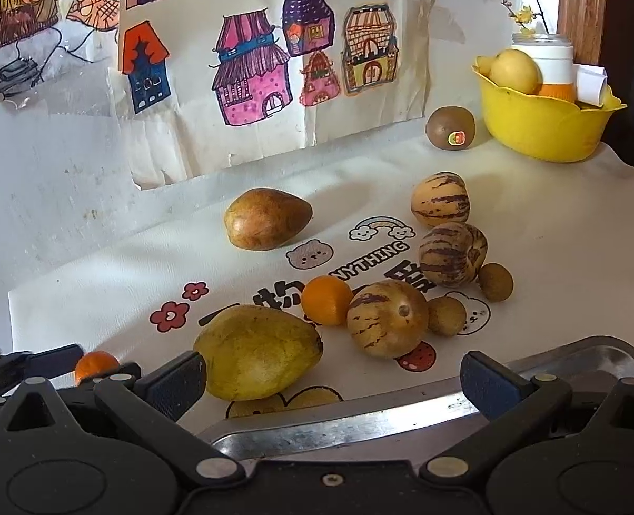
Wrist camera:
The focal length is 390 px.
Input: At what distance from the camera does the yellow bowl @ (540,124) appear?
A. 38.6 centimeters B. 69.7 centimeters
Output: A.
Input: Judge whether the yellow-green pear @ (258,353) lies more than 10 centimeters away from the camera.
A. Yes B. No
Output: A.
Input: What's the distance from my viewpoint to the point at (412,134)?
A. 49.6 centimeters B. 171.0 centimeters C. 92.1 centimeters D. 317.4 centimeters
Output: A.
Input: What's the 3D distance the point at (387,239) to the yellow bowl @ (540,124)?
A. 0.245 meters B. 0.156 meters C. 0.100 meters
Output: A.
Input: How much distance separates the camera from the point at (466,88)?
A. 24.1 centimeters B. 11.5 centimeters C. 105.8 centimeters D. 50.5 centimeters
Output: D.
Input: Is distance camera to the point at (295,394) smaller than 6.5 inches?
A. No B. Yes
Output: A.
